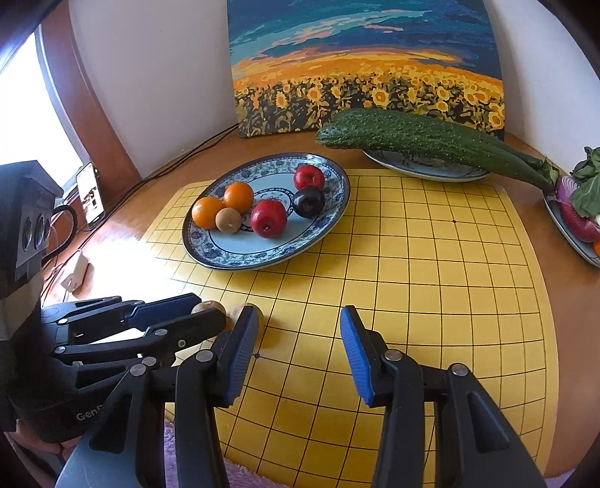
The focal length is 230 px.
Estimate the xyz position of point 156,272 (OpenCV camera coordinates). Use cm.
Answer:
(-15.6, 2.3, 21.5)

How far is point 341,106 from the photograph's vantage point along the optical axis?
0.316 metres

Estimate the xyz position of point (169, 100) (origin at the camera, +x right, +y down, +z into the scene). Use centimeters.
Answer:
(-29.5, -33.9, 37.3)

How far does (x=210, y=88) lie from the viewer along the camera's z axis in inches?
15.54

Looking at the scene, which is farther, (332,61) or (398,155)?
(332,61)

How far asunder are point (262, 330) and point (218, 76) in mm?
525

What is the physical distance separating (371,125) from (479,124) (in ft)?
0.708

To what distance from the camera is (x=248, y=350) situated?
3.67 inches

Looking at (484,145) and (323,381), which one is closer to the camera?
(323,381)

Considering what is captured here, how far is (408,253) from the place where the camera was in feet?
0.539

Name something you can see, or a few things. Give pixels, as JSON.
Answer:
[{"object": "wooden desk", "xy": [570, 300]}]

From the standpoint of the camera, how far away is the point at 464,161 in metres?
0.173

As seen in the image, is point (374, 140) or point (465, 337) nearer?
point (465, 337)

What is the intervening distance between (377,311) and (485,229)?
0.131 meters

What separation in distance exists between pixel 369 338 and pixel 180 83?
0.571m

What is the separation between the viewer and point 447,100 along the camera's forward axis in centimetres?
24.1

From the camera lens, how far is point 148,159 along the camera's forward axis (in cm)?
44.1

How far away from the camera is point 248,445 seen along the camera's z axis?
0.328ft
